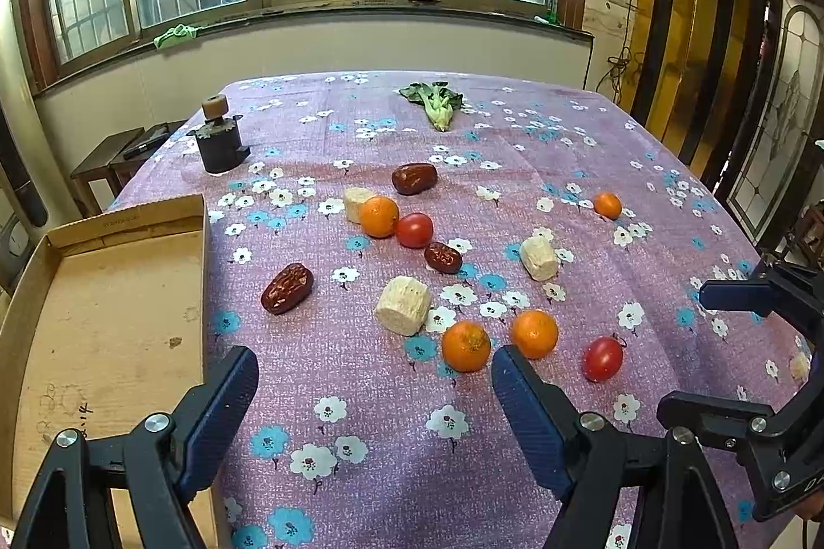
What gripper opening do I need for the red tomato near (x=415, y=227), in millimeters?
31
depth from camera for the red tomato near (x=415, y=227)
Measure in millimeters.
293
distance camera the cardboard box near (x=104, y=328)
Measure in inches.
8.9
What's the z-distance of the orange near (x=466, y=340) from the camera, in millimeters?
208
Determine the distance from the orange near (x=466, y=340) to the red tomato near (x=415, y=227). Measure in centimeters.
11.6
